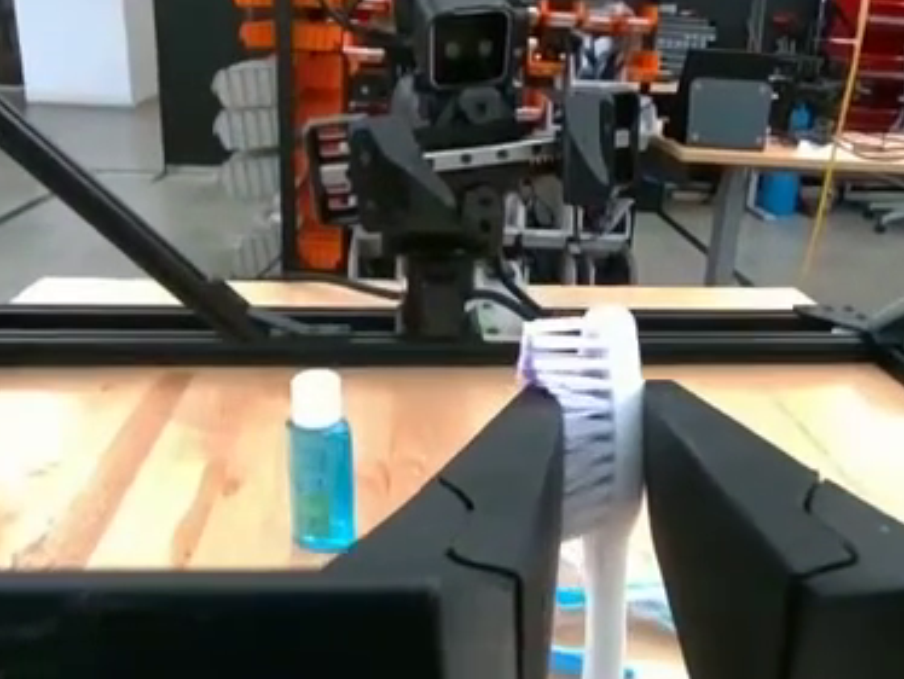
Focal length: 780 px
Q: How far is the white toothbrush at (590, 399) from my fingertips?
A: 1.3 cm
